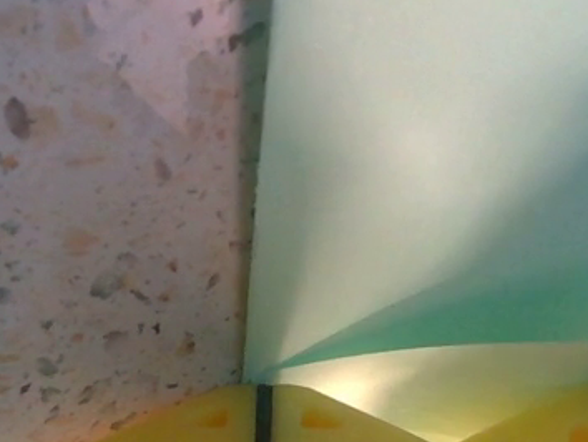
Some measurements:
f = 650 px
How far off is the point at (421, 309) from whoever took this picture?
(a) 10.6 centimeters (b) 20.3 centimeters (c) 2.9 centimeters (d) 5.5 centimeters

(a) 10.6 centimeters

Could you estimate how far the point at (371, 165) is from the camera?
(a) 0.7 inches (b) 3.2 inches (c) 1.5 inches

(b) 3.2 inches

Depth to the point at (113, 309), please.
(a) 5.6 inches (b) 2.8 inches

(b) 2.8 inches

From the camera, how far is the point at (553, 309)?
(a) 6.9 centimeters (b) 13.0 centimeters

(b) 13.0 centimeters

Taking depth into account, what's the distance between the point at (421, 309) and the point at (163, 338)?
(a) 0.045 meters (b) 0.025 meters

(a) 0.045 meters

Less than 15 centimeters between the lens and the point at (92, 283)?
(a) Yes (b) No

(a) Yes

